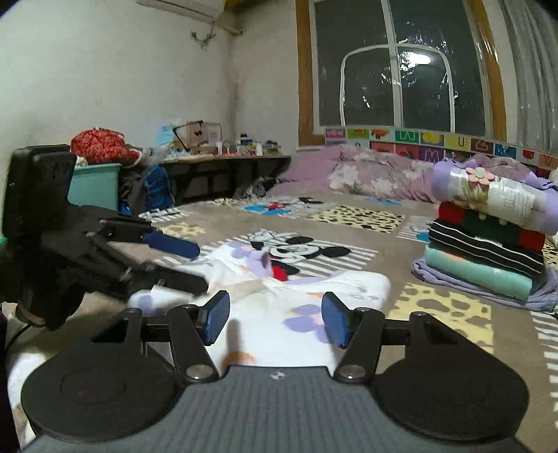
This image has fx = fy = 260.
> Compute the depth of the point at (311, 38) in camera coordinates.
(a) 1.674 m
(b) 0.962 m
(a) 1.674 m
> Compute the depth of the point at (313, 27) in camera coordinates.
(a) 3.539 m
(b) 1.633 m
(b) 1.633 m
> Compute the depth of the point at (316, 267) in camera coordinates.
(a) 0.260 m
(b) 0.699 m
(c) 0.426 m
(c) 0.426 m
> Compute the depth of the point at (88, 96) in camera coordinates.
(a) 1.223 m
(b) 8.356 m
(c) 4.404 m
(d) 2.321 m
(a) 1.223 m
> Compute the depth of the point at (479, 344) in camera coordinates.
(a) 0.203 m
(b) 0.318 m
(a) 0.203 m
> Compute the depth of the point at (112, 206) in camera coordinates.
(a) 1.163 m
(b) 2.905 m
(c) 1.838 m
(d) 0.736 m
(a) 1.163 m
